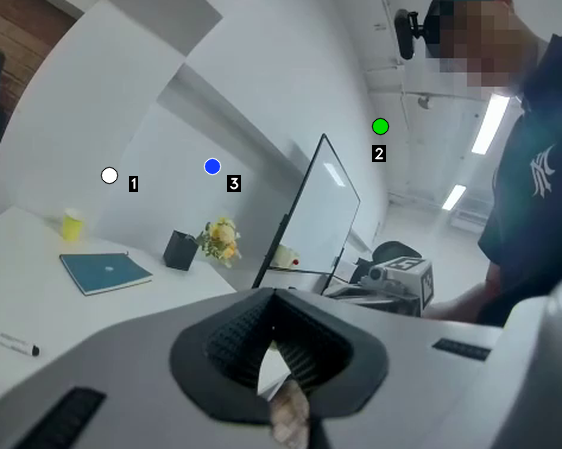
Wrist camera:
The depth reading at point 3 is 886mm.
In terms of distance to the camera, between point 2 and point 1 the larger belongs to point 2.
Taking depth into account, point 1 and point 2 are 3400mm apart.
